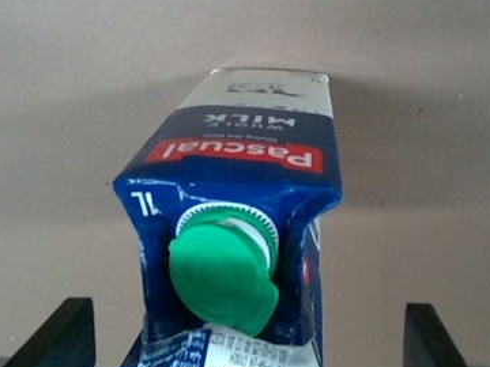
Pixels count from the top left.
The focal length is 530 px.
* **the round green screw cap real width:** 3.0 centimetres.
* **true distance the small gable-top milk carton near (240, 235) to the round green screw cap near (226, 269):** 1.1 centimetres.
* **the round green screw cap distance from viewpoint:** 14.6 centimetres.
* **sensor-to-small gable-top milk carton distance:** 14.5 centimetres.
